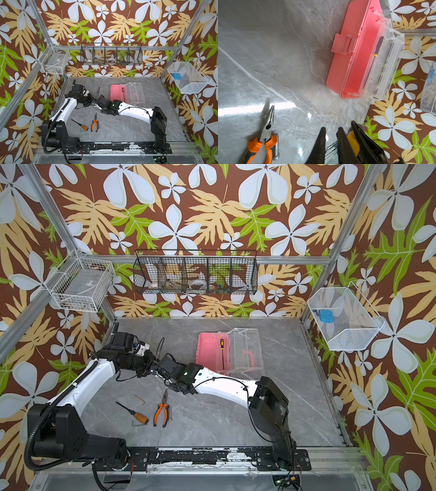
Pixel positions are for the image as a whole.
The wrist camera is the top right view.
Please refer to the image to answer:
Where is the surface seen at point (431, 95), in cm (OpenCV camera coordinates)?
(60.1, 7.4, 49.5)

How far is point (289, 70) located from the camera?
0.665ft

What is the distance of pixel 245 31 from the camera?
14.1cm

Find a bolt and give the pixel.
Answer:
(276, 147)

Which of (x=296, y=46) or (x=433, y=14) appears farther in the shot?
(x=433, y=14)

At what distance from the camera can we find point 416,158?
56.7 centimetres

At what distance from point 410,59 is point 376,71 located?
53.5 centimetres

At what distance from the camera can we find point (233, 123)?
0.17 meters

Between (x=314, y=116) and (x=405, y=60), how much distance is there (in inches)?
30.17

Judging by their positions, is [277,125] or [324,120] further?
[324,120]

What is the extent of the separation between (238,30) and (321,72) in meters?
0.18

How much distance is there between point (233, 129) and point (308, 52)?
19.4 cm

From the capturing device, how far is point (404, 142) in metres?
0.62

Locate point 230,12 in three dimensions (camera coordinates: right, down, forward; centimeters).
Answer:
(-12.8, -8.6, 12.6)

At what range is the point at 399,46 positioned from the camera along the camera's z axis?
0.32 meters

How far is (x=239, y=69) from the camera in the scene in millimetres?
149

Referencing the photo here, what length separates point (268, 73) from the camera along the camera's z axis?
0.584 ft

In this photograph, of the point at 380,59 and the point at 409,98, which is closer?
the point at 380,59
